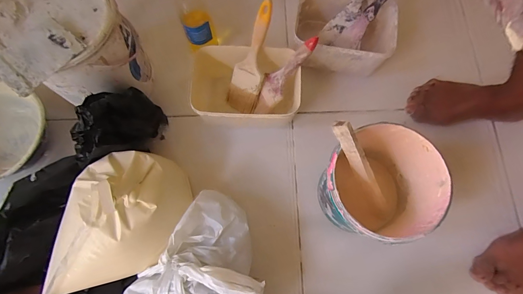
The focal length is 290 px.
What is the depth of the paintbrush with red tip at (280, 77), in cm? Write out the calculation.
Endpoints: (311, 37), (261, 114)
Physical size ~ 16.8 cm
Size in pixels = sqrt((311 - 261)**2 + (114 - 37)**2) = 92 px
Depth = focal length * physical size / size in pixels = 290 * 16.8 / 92 = 53.0 cm
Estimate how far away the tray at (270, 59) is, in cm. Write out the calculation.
Endpoints: (191, 79), (302, 83)
Physical size ~ 21.3 cm
Size in pixels = sqrt((302 - 191)**2 + (83 - 79)**2) = 111 px
Depth = focal length * physical size / size in pixels = 290 * 21.3 / 111 = 55.6 cm
